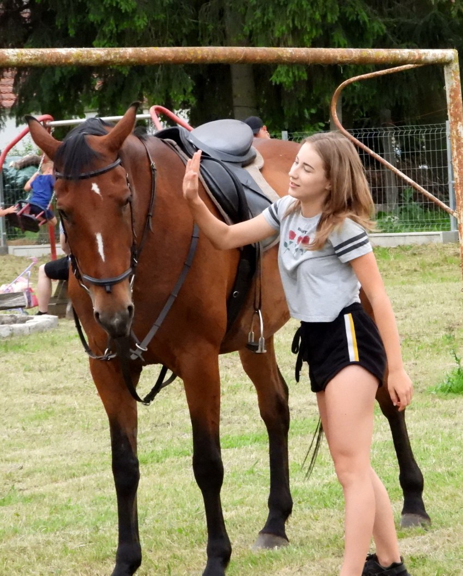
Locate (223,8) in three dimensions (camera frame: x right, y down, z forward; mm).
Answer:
(-141, -4993, 28563)

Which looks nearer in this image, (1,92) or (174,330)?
(174,330)

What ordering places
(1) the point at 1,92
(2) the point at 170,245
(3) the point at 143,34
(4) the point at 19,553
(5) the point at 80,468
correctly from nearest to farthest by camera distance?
1. (2) the point at 170,245
2. (4) the point at 19,553
3. (5) the point at 80,468
4. (3) the point at 143,34
5. (1) the point at 1,92

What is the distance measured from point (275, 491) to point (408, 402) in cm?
267

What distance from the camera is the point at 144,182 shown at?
6206mm

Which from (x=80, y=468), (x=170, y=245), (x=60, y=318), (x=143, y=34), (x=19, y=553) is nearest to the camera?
(x=170, y=245)

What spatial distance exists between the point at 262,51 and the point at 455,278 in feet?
50.3

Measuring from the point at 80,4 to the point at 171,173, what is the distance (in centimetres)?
2322

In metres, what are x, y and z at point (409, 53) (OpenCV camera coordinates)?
(0.94, -1.24, 8.47)

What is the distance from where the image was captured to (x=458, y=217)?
8896mm

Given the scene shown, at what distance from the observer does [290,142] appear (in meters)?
9.67

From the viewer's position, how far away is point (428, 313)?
1853cm

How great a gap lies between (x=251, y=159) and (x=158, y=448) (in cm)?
314

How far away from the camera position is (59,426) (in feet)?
40.6

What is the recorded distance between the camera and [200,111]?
32.6 meters

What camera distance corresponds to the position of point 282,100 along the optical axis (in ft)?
101

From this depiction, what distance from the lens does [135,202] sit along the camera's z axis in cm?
599

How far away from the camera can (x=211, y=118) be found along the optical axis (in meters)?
32.0

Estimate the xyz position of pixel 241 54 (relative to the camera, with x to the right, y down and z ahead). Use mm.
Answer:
(44, -1073, 7333)

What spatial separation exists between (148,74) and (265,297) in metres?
21.7

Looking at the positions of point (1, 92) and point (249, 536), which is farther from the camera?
point (1, 92)

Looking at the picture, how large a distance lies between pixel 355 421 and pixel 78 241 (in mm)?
1134

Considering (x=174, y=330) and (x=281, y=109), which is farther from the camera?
(x=281, y=109)
